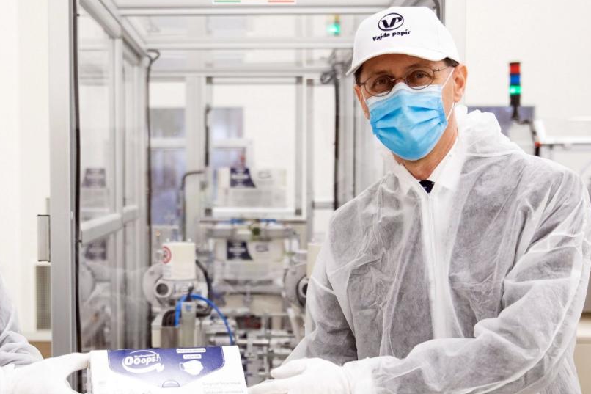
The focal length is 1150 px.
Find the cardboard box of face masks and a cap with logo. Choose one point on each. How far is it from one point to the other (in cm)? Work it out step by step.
Cardboard box of face masks: pixel (170, 390), depth ≈ 191.8 cm
Cap with logo: pixel (403, 36), depth ≈ 208.3 cm
Difference in the image plane ≈ 75.4 cm
Depth difference = 208.3 − 191.8 = 16.5 cm
Distance = √(difference in the image plane² + depth difference²) = √(75.4² + 16.5²) = 77.2 cm
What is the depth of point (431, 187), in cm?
213.1
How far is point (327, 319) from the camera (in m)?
2.288
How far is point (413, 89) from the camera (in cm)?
211.7
